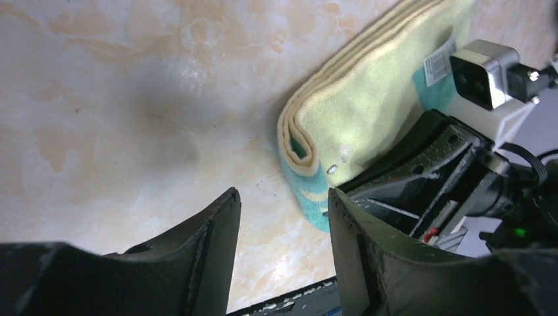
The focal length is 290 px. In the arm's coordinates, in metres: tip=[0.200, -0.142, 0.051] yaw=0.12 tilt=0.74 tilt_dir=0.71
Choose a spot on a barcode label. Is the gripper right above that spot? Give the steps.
Barcode label: pixel (436, 62)
Spot straight below the gripper: (242, 163)
Offset right in the picture ≈ 0.177 m
Offset up in the picture ≈ 0.048 m
Picture right, in the arm's axes = (cos(yaw), sin(yaw)) = (cos(0.12), sin(0.12)) = (0.993, 0.120)
Picture up, in the arm's axes = (-sin(yaw), cos(yaw)) = (-0.120, 0.993)
Move = offset right * picture right + offset up * picture up = 0.177 * (0.993, 0.120) + 0.048 * (-0.120, 0.993) = (0.170, 0.069) m
New position = tip + move = (0.200, -0.142) + (0.170, 0.069) = (0.370, -0.073) m
Distance to move = sqrt(0.170^2 + 0.069^2) = 0.183 m
Lined up (within 0.02 m)? 0.183 >= 0.02, so no
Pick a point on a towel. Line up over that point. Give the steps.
Towel: pixel (355, 108)
Spot straight below the gripper: (242, 163)
Offset right in the picture ≈ 0.083 m
Offset up in the picture ≈ 0.024 m
Picture right, in the arm's axes = (cos(yaw), sin(yaw)) = (cos(0.12), sin(0.12)) = (0.993, 0.120)
Picture up, in the arm's axes = (-sin(yaw), cos(yaw)) = (-0.120, 0.993)
Move = offset right * picture right + offset up * picture up = 0.083 * (0.993, 0.120) + 0.024 * (-0.120, 0.993) = (0.080, 0.034) m
New position = tip + move = (0.200, -0.142) + (0.080, 0.034) = (0.280, -0.108) m
Distance to move = sqrt(0.080^2 + 0.034^2) = 0.087 m
Lined up before the move (within 0.02 m)? 0.087 >= 0.02, so no
